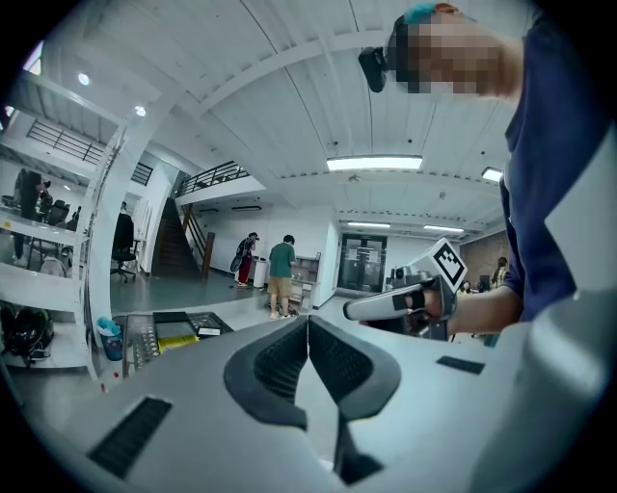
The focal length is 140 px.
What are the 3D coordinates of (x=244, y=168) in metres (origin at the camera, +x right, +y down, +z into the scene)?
(-1.125, -1.381, 2.330)

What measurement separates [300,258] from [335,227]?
157.2 centimetres

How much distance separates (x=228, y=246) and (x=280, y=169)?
3530 mm

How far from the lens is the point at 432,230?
13.660 feet

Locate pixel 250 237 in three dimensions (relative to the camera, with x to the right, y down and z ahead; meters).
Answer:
(-1.510, -0.188, 3.727)

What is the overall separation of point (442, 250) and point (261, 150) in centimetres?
273.4

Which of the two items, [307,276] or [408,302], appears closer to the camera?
[408,302]

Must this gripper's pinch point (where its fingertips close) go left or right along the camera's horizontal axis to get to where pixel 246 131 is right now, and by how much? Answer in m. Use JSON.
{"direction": "left", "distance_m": 0.902}

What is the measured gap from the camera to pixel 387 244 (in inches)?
207.08

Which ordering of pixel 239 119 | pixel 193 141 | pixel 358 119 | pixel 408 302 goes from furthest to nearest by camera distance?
pixel 193 141, pixel 239 119, pixel 358 119, pixel 408 302

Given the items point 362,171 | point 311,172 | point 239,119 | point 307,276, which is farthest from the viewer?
point 307,276

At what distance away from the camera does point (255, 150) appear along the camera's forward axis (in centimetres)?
216.9

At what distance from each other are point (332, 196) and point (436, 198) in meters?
2.47

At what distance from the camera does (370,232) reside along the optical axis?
538.9cm

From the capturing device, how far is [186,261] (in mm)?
3352

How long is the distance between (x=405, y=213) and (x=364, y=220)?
1193mm

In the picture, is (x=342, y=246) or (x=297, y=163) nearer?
(x=297, y=163)

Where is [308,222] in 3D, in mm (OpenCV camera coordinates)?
(31, -598, 3996)

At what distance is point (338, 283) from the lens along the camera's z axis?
19.023 feet

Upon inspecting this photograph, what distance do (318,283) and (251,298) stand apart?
1.64 m

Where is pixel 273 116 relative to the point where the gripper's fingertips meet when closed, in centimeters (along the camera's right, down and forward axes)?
(-43.7, -170.1, 136.8)

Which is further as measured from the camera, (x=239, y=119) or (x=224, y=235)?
(x=224, y=235)

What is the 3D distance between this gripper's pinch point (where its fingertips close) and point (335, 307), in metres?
4.25

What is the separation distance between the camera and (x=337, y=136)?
1696mm

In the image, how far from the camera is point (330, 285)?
456.6cm

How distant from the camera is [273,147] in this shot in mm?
2085

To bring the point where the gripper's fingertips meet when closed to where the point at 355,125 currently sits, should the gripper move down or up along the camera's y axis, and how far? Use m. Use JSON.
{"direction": "up", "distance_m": 1.532}
